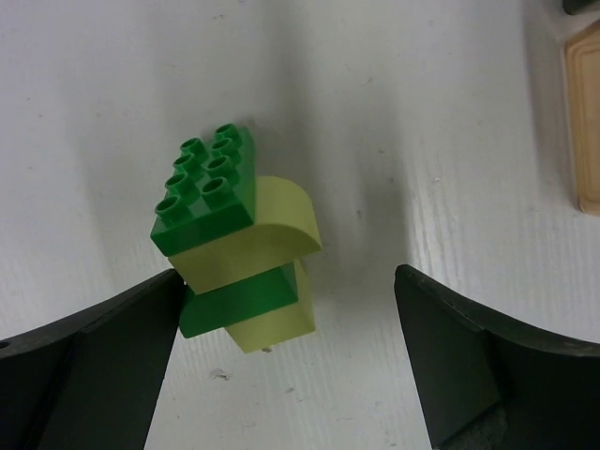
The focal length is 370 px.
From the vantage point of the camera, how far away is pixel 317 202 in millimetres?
167

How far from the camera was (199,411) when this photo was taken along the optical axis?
0.617 ft

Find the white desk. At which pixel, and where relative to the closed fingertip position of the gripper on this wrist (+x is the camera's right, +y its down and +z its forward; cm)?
(422, 112), offset (5.7, -6.8, 0.8)

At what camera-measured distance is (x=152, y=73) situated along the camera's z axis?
0.537 feet

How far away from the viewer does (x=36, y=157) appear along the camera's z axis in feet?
0.571

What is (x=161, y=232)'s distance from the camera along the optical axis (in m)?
0.114

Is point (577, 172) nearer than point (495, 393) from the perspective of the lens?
No

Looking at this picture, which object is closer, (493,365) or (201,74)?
(493,365)

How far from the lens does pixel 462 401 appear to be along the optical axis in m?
0.088

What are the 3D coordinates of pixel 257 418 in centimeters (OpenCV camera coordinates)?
(-2.3, 9.6, 18.6)

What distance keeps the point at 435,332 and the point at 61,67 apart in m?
0.190

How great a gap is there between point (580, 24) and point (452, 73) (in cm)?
4.9

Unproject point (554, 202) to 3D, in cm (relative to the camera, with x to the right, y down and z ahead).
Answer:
(10.9, -1.1, 15.9)

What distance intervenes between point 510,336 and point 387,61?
12.2 centimetres

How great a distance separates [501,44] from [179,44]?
5.35 inches

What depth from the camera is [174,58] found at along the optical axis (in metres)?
0.162

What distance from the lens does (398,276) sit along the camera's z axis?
144mm

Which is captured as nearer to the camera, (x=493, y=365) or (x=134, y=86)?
(x=493, y=365)
